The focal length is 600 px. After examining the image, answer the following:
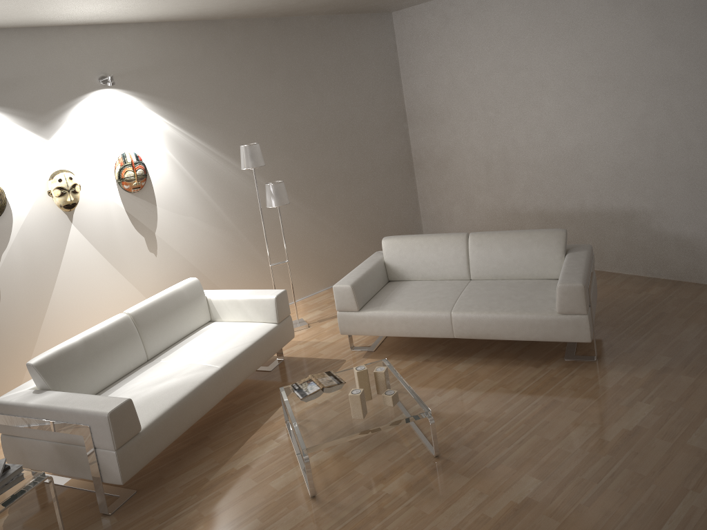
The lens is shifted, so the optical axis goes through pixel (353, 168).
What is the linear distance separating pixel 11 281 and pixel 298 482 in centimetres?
267

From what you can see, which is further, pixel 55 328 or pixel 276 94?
pixel 276 94

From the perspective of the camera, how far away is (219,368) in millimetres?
3807

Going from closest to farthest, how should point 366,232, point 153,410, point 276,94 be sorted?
point 153,410 < point 276,94 < point 366,232

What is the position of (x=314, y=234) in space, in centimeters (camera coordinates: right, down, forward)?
(-40, 68, 618)

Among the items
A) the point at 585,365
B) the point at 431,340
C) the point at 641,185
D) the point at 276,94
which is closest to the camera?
the point at 585,365

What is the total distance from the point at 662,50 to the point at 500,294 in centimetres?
237

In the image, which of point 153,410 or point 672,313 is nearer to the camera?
point 153,410

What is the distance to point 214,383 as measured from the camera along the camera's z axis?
3723mm

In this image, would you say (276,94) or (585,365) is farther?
(276,94)

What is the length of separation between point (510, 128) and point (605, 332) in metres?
2.32

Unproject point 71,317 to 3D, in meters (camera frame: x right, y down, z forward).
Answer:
(-2.18, 1.15, 4.67)

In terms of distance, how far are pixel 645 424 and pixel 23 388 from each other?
135 inches

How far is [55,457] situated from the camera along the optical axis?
3216mm

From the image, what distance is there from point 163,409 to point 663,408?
2752 millimetres

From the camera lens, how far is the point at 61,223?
4.63m

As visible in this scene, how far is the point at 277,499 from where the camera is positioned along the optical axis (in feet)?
9.97

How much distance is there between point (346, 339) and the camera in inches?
194

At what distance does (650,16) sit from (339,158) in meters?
3.17

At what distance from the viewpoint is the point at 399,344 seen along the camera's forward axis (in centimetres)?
466

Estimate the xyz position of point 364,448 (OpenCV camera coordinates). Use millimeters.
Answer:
(60, 1560, 3367)

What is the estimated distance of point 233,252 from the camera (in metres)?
5.58

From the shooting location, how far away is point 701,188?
479cm
